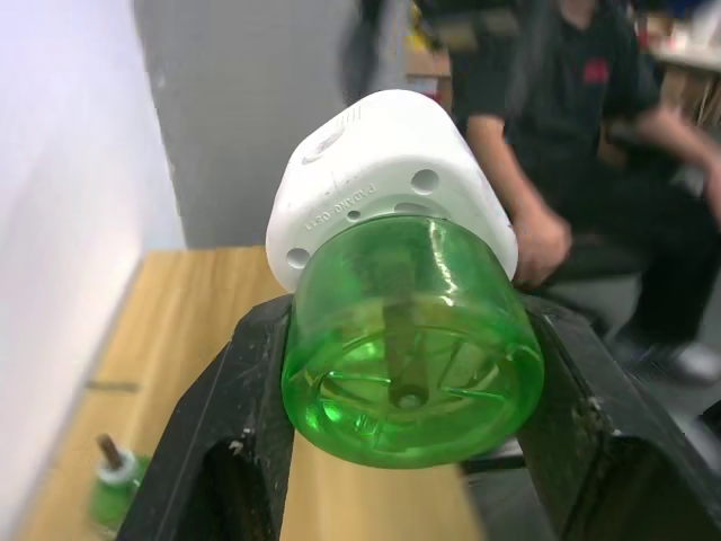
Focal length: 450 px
Estimate the distance from the camera to the point at (21, 206). Measured from the camera, the point at (21, 206) is 32 cm away.
Which is nearer in depth, the point at (158, 70) or the point at (255, 506)? Depth-wise, of the point at (158, 70) and the point at (255, 506), the nearer is the point at (255, 506).
Roughly how much farther back than the point at (493, 308) is the point at (180, 274)? Along the optical axis, the point at (180, 274) is offset behind the point at (493, 308) by 46 cm.
Report the depth value at the point at (487, 187). The estimated depth of the point at (487, 187) from the camera is 9 cm.
Estimate depth: the point at (162, 253). From the viewpoint of this photo, the point at (162, 253) is 57 cm away.
